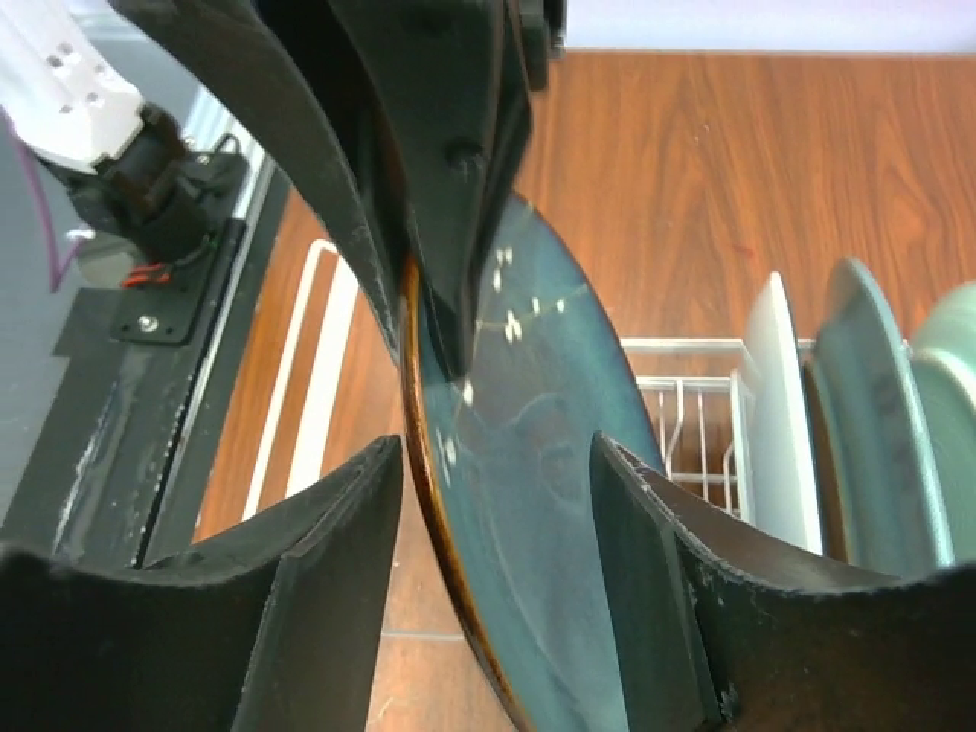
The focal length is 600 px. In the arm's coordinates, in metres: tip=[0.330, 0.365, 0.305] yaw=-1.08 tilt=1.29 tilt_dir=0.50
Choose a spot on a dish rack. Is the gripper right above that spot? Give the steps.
Dish rack: at (693, 407)
Going straight down, the gripper lands at: (499, 475)
Offset right in the image ≈ 0.132 m
Offset up in the image ≈ 0.114 m
Image right, in the arm's axes = (cos(yaw), sin(yaw)) = (cos(-1.08), sin(-1.08)) = (0.471, -0.882)
Image up, in the arm's axes = (-sin(yaw), cos(yaw)) = (0.882, 0.471)
Move = offset right * image right + offset up * image up = 0.132 * (0.471, -0.882) + 0.114 * (0.882, 0.471) = (0.163, -0.063) m
Target = tip + move = (0.330, 0.365) + (0.163, -0.063) = (0.493, 0.302) m
Length of the move = sqrt(0.163^2 + (-0.063)^2) = 0.175 m
Lined up (within 0.02 m)? 0.175 >= 0.02, so no
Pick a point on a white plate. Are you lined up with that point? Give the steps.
White plate: at (781, 487)
Going straight down, the gripper lands at: (499, 475)
Offset right in the image ≈ 0.098 m
Offset up in the image ≈ 0.005 m
Image right, in the arm's axes = (cos(yaw), sin(yaw)) = (cos(-1.08), sin(-1.08)) = (0.471, -0.882)
Image up, in the arm's axes = (-sin(yaw), cos(yaw)) = (0.882, 0.471)
Move = offset right * image right + offset up * image up = 0.098 * (0.471, -0.882) + 0.005 * (0.882, 0.471) = (0.051, -0.084) m
Target = tip + move = (0.330, 0.365) + (0.051, -0.084) = (0.381, 0.281) m
Length of the move = sqrt(0.051^2 + (-0.084)^2) = 0.098 m
Lined up (within 0.02 m)? 0.098 >= 0.02, so no
